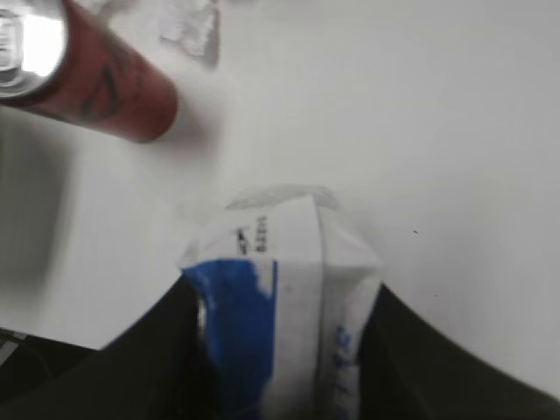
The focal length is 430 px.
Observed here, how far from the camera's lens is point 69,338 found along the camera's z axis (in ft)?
1.002

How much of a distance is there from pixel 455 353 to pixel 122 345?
56 mm

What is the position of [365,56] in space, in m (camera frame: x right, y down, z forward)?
(0.058, -0.096, 0.299)

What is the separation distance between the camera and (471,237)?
0.967 feet

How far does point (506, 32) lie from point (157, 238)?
279 millimetres

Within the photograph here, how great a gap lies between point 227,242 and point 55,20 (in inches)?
5.46

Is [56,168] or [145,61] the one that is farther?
[56,168]

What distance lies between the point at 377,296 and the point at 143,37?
27.8cm

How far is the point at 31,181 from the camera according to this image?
30.8cm

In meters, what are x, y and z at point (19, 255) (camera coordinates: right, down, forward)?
(-0.186, 0.043, 0.308)

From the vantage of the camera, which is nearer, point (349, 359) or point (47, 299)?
point (349, 359)

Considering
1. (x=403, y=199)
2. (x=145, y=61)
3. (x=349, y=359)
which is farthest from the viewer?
(x=403, y=199)

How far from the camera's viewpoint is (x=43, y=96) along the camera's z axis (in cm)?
17.4

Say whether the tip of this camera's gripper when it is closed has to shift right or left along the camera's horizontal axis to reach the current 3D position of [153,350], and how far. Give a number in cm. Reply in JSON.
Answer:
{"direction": "left", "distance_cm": 2.1}

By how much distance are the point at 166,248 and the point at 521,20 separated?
29.0cm

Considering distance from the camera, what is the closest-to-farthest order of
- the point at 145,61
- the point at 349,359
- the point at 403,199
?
the point at 349,359 < the point at 145,61 < the point at 403,199

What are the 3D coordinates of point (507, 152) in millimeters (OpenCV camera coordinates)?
(154, -28, 294)

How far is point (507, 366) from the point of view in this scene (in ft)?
0.961

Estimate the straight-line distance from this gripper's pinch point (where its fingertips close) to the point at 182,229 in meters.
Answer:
0.195

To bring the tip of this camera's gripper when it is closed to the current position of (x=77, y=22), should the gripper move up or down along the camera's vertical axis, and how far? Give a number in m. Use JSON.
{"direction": "up", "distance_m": 0.093}

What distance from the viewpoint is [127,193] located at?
1.001 feet

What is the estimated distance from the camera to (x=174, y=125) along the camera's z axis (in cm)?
30.4

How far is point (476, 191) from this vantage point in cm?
29.5

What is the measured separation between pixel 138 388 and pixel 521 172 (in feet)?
0.979

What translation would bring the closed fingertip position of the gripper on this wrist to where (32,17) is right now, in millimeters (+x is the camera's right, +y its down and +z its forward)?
(-94, -93, 44)

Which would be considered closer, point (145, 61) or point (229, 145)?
point (145, 61)

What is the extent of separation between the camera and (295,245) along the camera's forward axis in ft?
0.254
